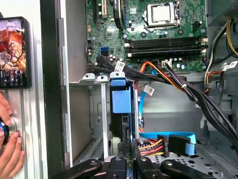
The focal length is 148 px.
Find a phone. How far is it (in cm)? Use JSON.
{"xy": [13, 52], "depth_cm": 34.2}
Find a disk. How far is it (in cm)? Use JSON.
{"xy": [122, 112], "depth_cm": 17.2}
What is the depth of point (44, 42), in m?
0.161
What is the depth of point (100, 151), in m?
0.242
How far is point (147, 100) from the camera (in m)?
0.325
